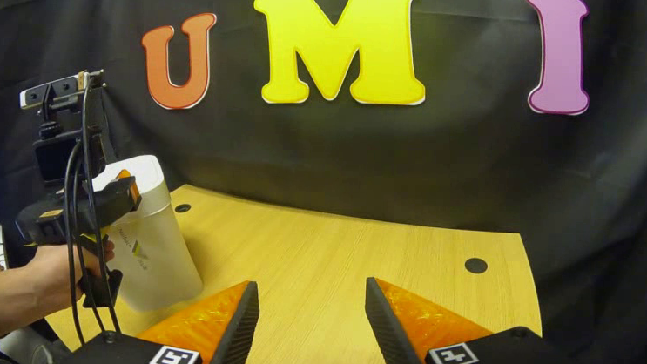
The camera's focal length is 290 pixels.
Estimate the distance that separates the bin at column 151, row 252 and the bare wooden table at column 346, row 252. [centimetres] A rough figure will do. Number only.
41

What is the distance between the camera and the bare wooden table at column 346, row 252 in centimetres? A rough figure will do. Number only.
62

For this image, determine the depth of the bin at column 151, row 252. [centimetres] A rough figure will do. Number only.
39

